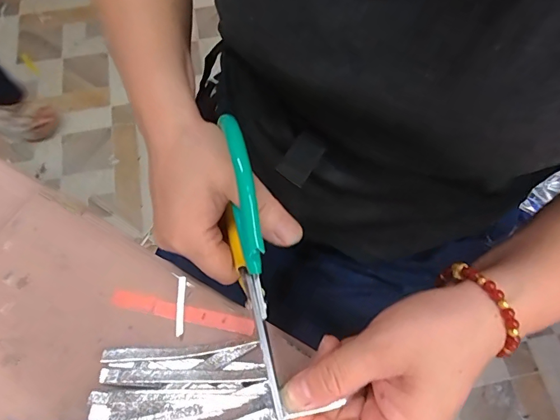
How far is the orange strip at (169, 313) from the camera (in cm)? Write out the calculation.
Edges: (112, 295), (254, 328)
Real span ≈ 9.9 cm
Span in pixels = sqrt((254 - 112)^2 + (328 - 295)^2) = 146 px
Focal length ≈ 420 px
Distance from the camera = focal length * real span / span in pixels = 420 * 9.9 / 146 = 28.5 cm
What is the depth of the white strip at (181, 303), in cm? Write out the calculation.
Edges: (182, 275), (178, 337)
Real span ≈ 4.2 cm
Span in pixels = sqrt((182 - 178)^2 + (337 - 275)^2) = 62 px
Distance from the camera = focal length * real span / span in pixels = 420 * 4.2 / 62 = 28.5 cm
